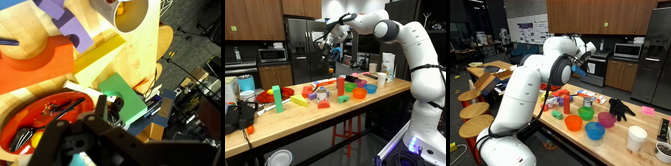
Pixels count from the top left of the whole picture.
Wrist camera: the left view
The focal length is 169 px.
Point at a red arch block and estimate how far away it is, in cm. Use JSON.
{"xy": [30, 69], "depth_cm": 31.4}
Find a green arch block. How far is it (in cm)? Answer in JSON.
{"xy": [128, 99], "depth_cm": 49.8}
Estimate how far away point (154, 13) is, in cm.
45.6
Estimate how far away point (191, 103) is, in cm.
464.5
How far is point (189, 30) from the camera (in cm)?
252.6
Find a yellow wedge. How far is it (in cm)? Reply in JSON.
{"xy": [99, 61], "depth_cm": 40.6}
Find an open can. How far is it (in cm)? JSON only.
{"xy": [132, 17], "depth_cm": 33.7}
